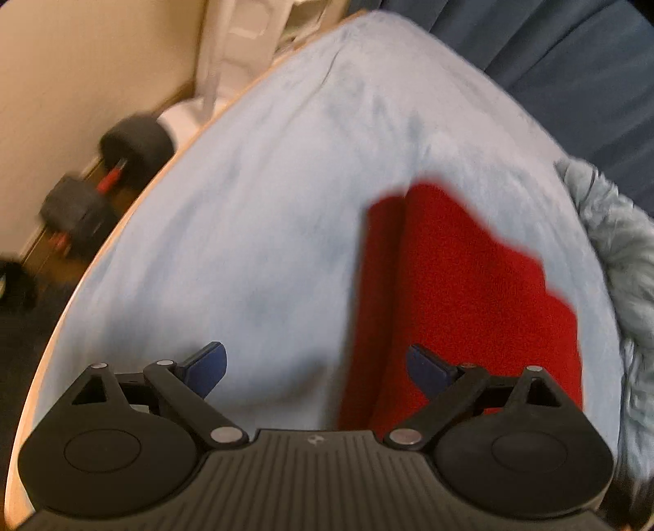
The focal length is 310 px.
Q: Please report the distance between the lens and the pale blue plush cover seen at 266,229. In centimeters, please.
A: Close to 23.6 centimeters.
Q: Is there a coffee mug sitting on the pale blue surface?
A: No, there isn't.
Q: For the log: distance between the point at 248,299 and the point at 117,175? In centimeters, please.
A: Close to 61.5 centimeters.
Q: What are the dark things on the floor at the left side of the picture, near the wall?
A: They look like dumbbells with dark heads and reddish handles.
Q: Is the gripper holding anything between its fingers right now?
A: No, its fingers are open and it doesn't appear to be gripping anything.
